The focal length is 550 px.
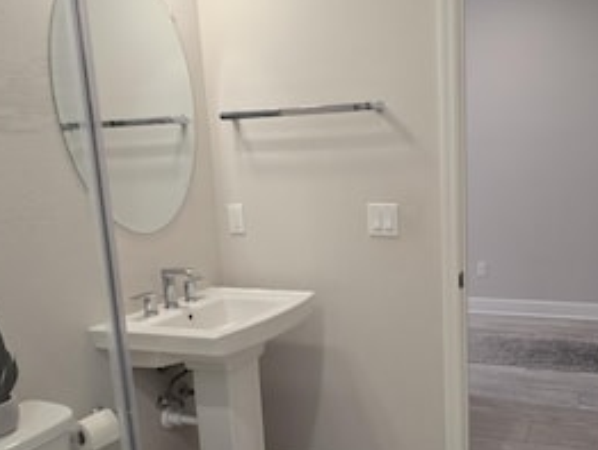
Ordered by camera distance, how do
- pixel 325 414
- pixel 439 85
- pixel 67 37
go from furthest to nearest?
1. pixel 325 414
2. pixel 439 85
3. pixel 67 37

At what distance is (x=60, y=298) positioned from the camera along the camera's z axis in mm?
1263

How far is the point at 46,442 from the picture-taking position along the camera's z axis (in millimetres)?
1183

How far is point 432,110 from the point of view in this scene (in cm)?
182

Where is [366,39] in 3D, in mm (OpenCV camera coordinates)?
(258, -617, 1927)

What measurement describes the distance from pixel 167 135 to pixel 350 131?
2.15 feet

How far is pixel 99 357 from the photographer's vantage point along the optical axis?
3.87ft

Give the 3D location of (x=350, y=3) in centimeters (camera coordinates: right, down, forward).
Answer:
(21, -74, 195)

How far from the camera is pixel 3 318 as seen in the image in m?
1.20

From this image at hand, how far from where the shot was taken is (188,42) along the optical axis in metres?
2.20

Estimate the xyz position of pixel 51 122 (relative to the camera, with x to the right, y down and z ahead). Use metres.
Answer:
(-0.49, -0.20, 1.30)

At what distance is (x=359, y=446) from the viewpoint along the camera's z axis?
6.88 feet

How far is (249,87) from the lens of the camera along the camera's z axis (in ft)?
7.13

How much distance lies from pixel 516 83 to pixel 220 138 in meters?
2.86

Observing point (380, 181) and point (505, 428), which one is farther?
point (505, 428)

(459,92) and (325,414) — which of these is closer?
(459,92)

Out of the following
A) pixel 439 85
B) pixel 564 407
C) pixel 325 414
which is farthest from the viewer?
pixel 564 407

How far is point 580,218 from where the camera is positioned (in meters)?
3.97

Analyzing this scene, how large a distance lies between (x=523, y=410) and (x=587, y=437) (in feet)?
1.33

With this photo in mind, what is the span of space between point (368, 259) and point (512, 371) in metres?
1.82

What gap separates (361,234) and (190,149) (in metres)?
0.72

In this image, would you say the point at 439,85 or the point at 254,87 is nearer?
the point at 439,85

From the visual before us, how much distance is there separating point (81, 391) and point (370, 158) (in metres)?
1.17
